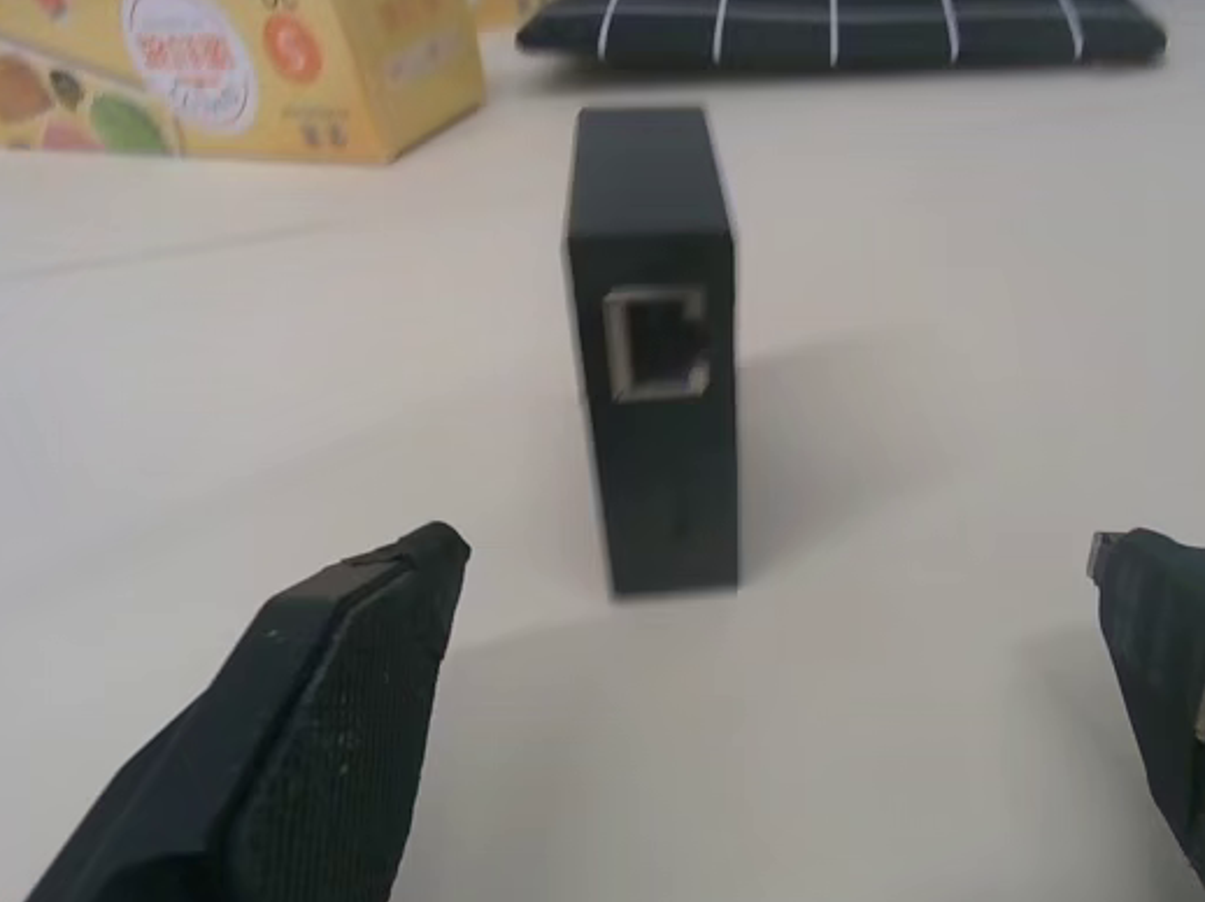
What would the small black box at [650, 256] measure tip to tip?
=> 2.8 inches
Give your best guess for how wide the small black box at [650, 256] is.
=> 0.7 inches
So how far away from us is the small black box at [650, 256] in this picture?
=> 4.1 inches
